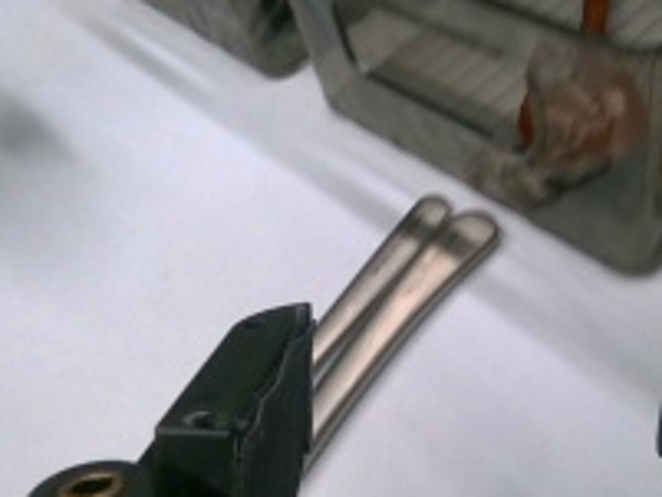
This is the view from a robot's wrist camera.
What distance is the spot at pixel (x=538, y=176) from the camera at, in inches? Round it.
8 inches.
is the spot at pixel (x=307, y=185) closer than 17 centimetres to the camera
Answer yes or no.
No.
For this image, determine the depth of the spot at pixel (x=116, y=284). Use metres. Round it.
0.26 metres.
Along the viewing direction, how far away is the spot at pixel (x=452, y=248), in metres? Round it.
0.22 metres.
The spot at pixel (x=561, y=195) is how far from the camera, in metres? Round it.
0.20 metres.
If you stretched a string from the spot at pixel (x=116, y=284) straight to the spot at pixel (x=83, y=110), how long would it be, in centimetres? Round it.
12 centimetres.
